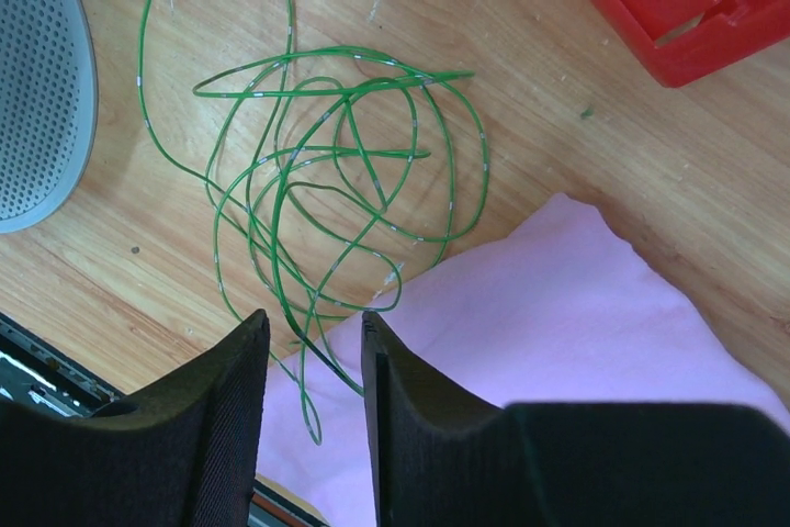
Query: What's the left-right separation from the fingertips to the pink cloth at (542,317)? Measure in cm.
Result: Right by 8.5 centimetres
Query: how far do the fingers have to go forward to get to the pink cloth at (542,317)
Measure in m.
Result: About 0.018 metres
